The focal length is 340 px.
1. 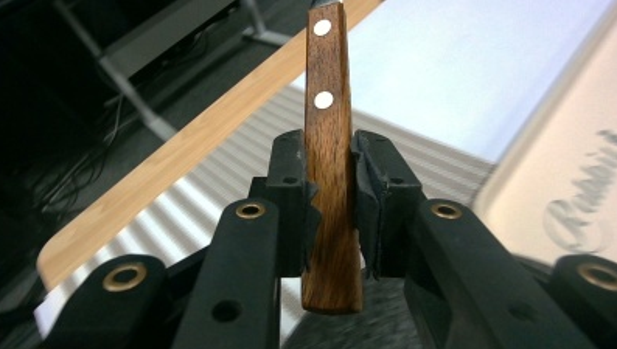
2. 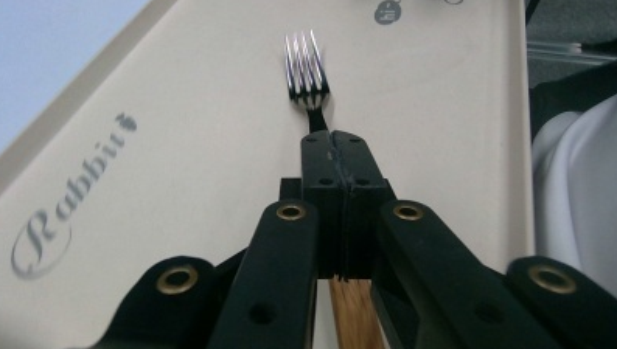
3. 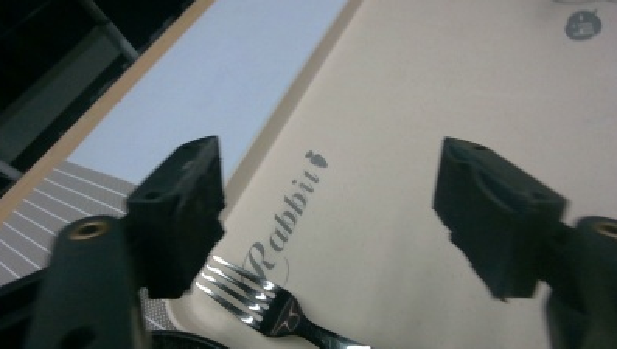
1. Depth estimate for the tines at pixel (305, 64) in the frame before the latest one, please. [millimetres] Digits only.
214
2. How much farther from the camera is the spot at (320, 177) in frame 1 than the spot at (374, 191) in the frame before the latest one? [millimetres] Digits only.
27
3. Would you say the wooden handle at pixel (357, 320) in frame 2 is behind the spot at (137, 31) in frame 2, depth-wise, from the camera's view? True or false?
false
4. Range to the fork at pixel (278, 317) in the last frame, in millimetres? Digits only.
166
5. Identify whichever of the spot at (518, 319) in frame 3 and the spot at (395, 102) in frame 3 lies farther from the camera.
spot at (395, 102) in frame 3
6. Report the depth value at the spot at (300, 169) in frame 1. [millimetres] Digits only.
91
